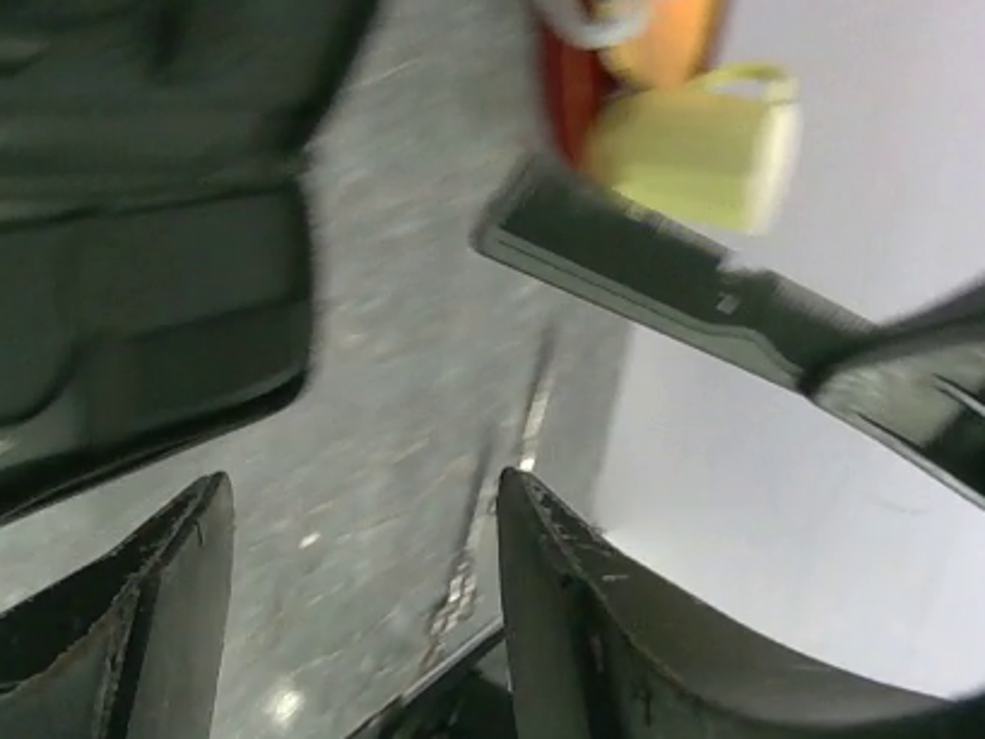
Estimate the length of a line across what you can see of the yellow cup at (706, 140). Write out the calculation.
Actual size: about 12.6 cm
Opposite edges: (602, 118), (795, 160)
Size in the image = sqrt((795 - 602)^2 + (160 - 118)^2) = 198 px
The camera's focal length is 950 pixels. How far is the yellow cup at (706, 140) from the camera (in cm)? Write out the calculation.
Distance = focal length * actual size / size in the image = 950 * 12.6 / 198 = 60.5 cm
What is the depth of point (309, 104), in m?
0.353
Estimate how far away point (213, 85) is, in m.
0.305
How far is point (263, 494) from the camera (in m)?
0.421
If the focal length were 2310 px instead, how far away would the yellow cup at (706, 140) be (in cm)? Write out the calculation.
Distance = focal length * actual size / size in the image = 2310 * 12.6 / 198 = 147.0 cm
